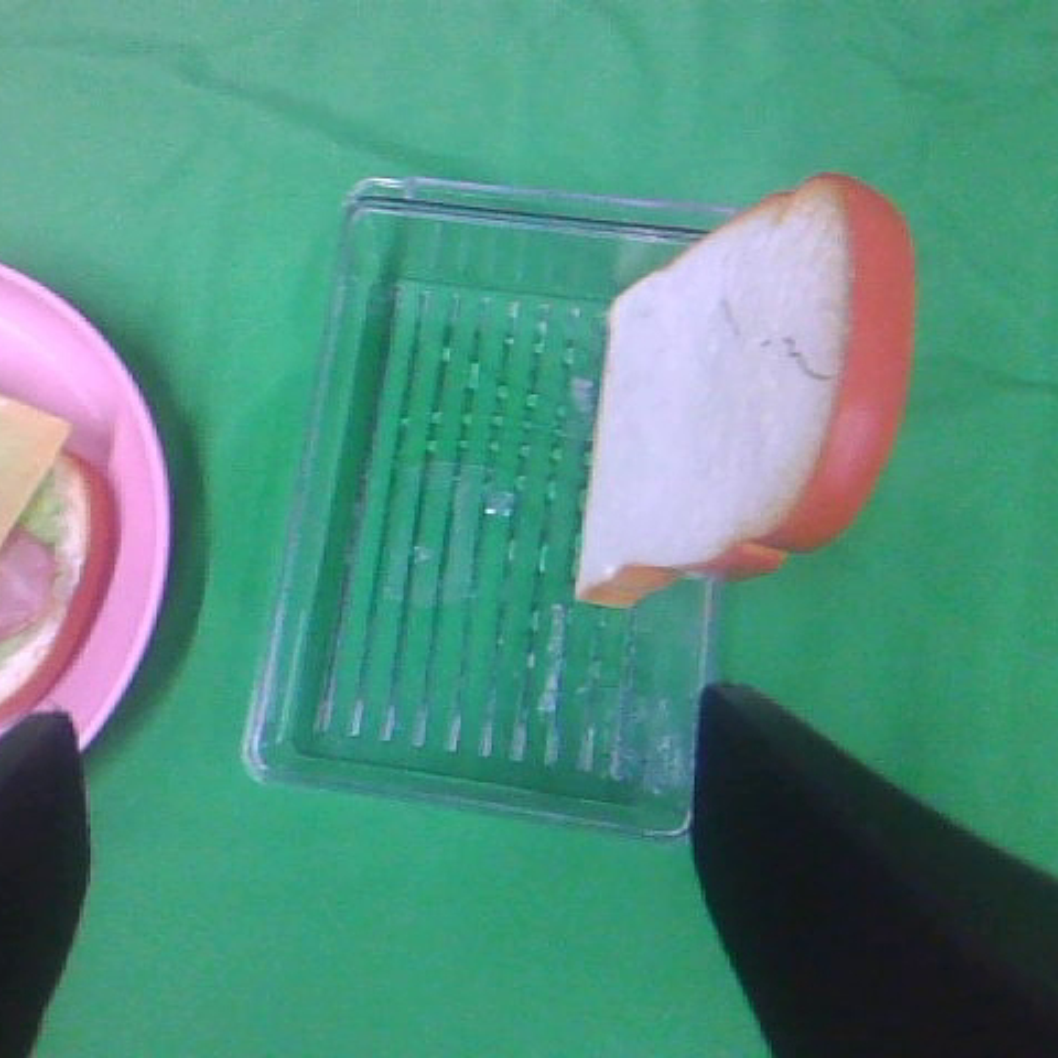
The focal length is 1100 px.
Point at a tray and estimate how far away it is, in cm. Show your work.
Position in the image: (439, 671)
Edge pixels: (463, 803), (553, 192)
Size in pixels = sqrt((553 - 463)^2 + (803 - 192)^2) = 618 px
Physical size: about 21.1 cm
Distance from the camera = focal length * physical size / size in pixels = 1100 * 21.1 / 618 = 37.6 cm
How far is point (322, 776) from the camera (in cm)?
36.9
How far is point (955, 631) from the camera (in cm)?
37.3
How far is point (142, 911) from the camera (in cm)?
36.3
